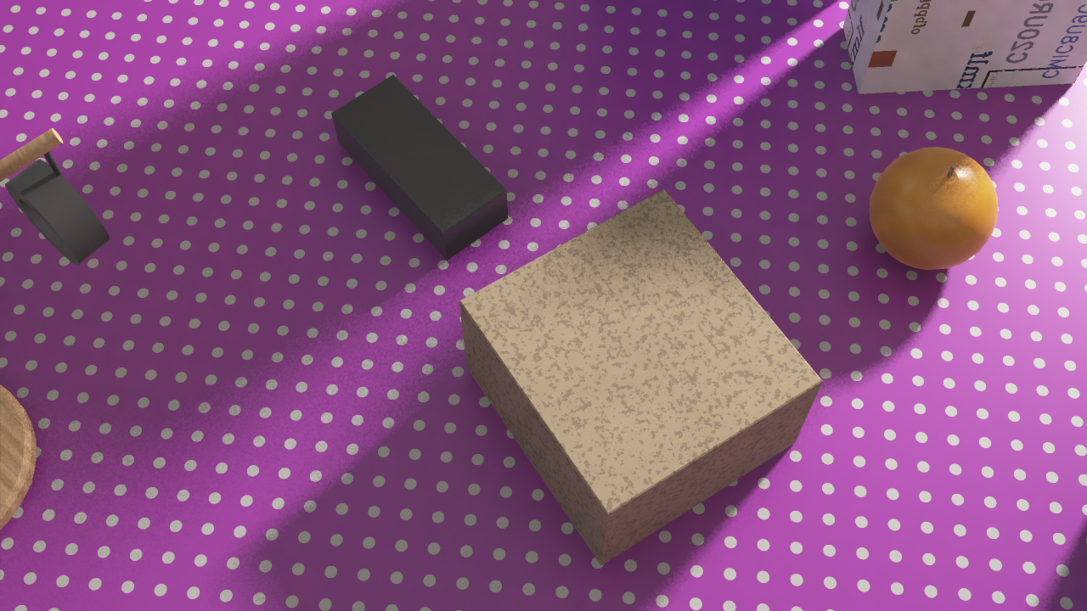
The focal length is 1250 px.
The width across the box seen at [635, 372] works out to 15.5 centimeters.
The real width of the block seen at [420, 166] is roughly 5.5 centimeters.
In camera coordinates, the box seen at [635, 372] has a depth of 65.7 centimeters.
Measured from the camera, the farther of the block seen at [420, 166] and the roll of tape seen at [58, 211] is the block.
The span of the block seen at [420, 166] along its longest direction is 12.3 centimeters.
